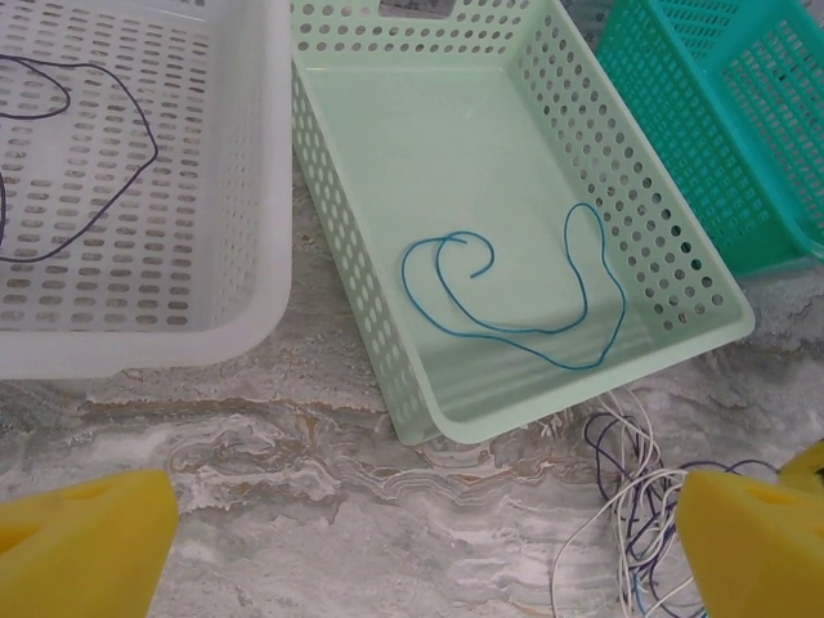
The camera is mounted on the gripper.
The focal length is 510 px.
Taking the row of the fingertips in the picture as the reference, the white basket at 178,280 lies above it.
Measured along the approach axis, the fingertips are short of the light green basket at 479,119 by 0.415 m.
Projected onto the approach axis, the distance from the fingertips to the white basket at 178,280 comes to 0.208 m.
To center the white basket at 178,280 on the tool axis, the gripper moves 0.147 m to the left and 0.041 m down.
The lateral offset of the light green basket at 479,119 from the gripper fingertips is 0.049 m to the right.
